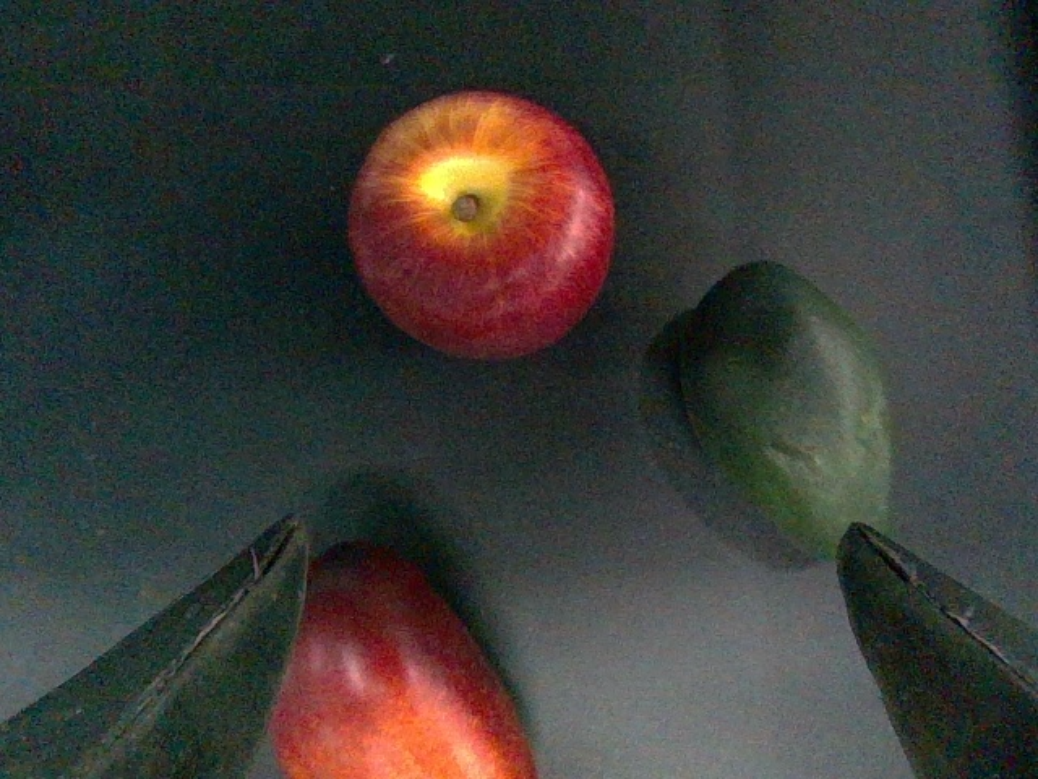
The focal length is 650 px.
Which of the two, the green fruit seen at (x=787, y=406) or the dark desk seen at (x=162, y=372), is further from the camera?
The dark desk

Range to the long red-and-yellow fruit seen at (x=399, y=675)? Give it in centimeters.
17.7 cm

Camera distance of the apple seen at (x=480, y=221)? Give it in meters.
0.174 m

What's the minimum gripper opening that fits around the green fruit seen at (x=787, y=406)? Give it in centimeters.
7.9 cm

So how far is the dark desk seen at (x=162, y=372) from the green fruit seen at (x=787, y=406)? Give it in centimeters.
21.2 cm

